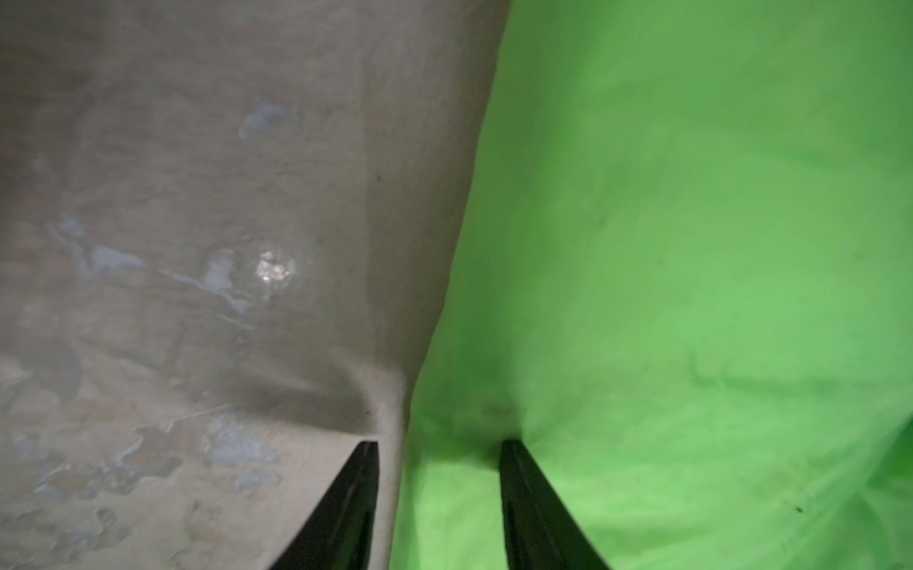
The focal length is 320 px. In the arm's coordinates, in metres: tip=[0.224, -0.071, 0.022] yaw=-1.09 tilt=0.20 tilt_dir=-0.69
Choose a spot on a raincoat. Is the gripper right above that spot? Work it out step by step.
Raincoat: pixel (692, 248)
Going straight down, the gripper lands at: (447, 453)
Offset right in the picture ~ 0.059 m
Offset up in the picture ~ 0.059 m
Picture right, in the arm's axes = (cos(yaw), sin(yaw)) = (cos(-1.09), sin(-1.09)) = (0.462, -0.887)
Picture up, in the arm's axes = (-sin(yaw), cos(yaw)) = (0.887, 0.462)
Move = offset right * picture right + offset up * picture up = 0.059 * (0.462, -0.887) + 0.059 * (0.887, 0.462) = (0.080, -0.025) m
Target = tip + move = (0.224, -0.071) + (0.080, -0.025) = (0.304, -0.096) m
Distance to move = sqrt(0.080**2 + (-0.025)**2) = 0.084 m
Lined up (within 0.02 m)? 0.084 >= 0.02, so no
